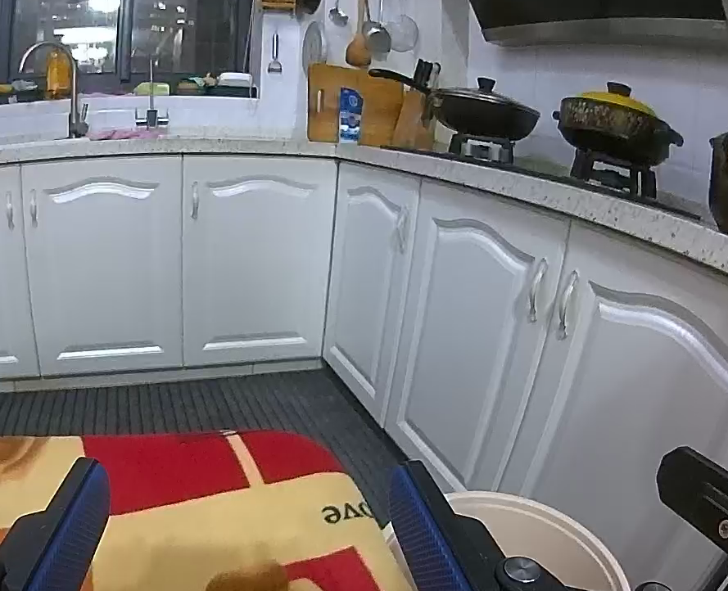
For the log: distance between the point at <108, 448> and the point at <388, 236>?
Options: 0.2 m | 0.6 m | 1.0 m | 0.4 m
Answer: 1.0 m
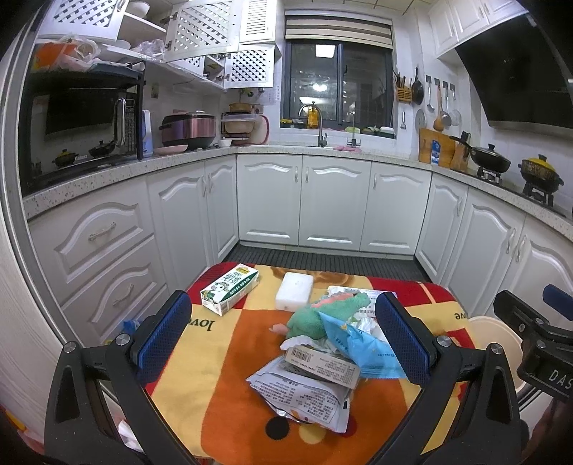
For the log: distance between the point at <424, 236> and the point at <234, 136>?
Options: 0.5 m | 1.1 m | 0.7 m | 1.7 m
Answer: 1.7 m
